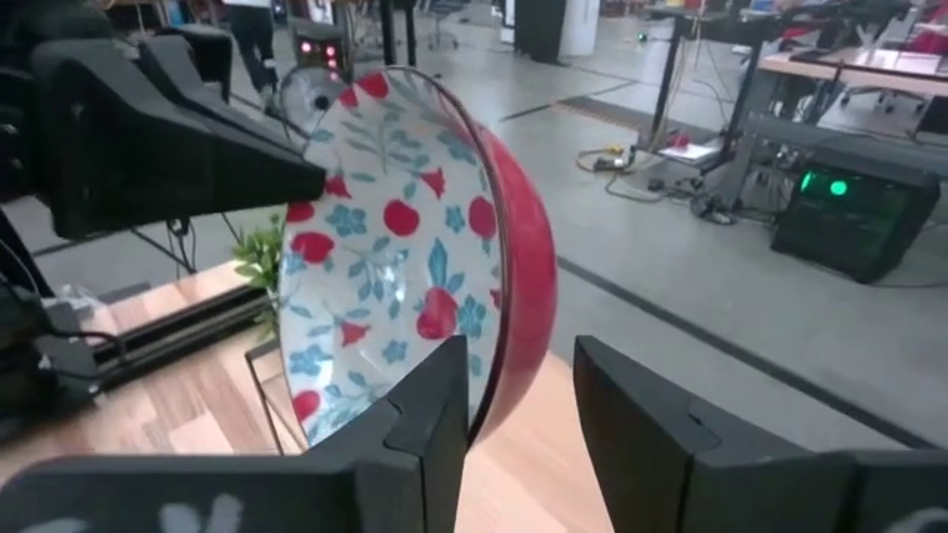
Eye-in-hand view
* **tool tip to the top floral bowl at x=419, y=265 along axis (cm):** 7
* **the top floral bowl at x=419, y=265 left or right of hand:** left
